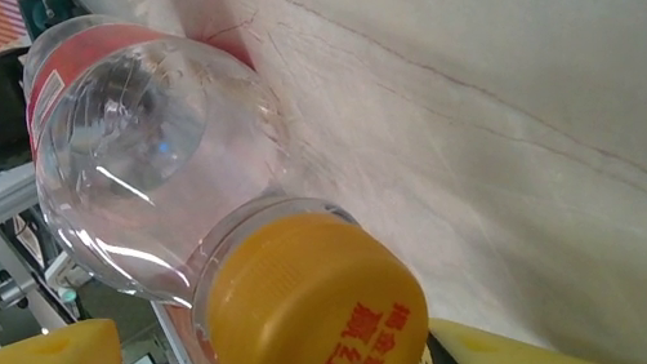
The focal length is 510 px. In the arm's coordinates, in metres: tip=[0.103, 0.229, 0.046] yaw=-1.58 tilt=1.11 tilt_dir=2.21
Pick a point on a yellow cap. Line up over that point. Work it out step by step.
Yellow cap: pixel (317, 314)
Where the gripper would land: (432, 232)
Offset right in the image ~ 0.006 m, ignoring height (the point only appears left of the landing spot because of the viewpoint)
Offset up in the image ~ 0.033 m, ignoring height (the point only appears below the landing spot because of the viewpoint)
Image right, in the arm's axes = (cos(yaw), sin(yaw)) = (cos(-1.58), sin(-1.58)) = (-0.009, -1.000)
Image up, in the arm's axes = (-sin(yaw), cos(yaw)) = (1.000, -0.009)
Move = offset right * image right + offset up * image up = 0.006 * (-0.009, -1.000) + 0.033 * (1.000, -0.009) = (0.033, -0.006) m
Target = tip + move = (0.103, 0.229) + (0.033, -0.006) = (0.136, 0.223) m
Distance to move = sqrt(0.033**2 + (-0.006)**2) = 0.034 m
Already lined up (within 0.02 m)? 0.034 >= 0.02, so no
